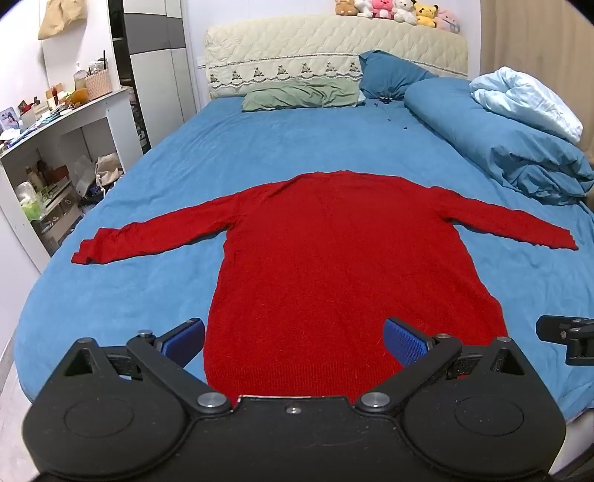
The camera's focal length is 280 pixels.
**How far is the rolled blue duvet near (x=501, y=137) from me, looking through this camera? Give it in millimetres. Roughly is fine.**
593

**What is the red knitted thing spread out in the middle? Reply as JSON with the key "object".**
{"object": "sweater"}

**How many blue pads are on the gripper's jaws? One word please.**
Two

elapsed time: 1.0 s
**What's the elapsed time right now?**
The elapsed time is 1.0 s.

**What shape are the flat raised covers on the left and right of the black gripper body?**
They are round, like discs.

